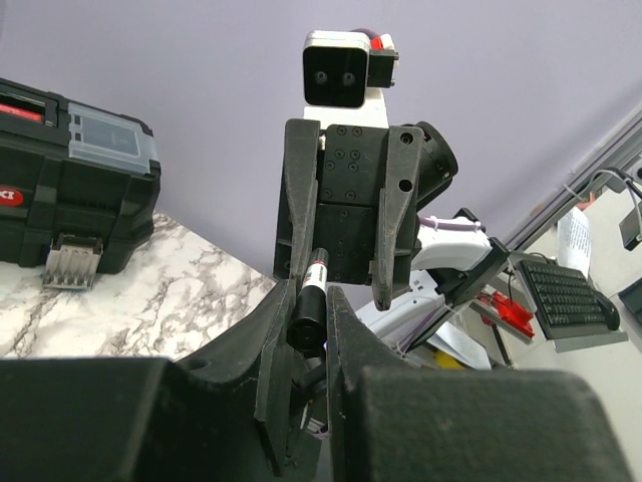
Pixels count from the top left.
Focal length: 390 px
> Determine whether point 67,17 is located at a distance greater than 200 cm from the camera.
No.
> What is the distance between the camera and point 510,429?
3.1 cm.
> What's the depth to point 367,451?
3.1 cm.
> Let me know the depth of point 426,306.
58.3 cm.
> Compare point 622,280 with point 133,248: which one is closer to the camera?
Point 133,248.
> Distance of point 510,429 relative to point 426,306?
57.3 cm.
> Please give distance of point 133,248 from point 17,217.
15.7 cm.
> Estimate depth: point 17,217.
50.6 cm.
